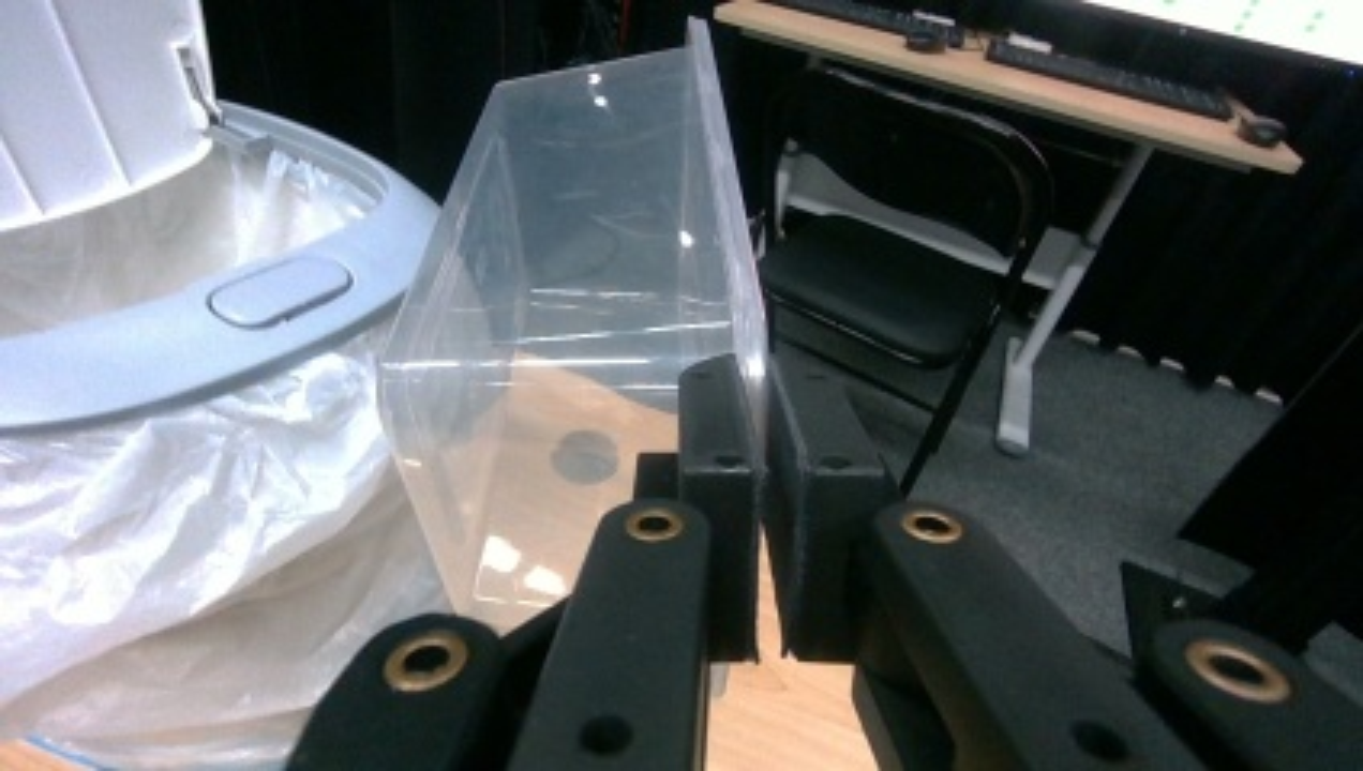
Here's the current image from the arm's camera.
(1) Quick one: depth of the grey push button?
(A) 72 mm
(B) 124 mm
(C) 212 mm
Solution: (C) 212 mm
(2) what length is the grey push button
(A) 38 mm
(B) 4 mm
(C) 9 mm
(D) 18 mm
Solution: (A) 38 mm
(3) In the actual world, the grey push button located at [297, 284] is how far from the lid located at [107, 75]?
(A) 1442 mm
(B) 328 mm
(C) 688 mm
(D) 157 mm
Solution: (D) 157 mm
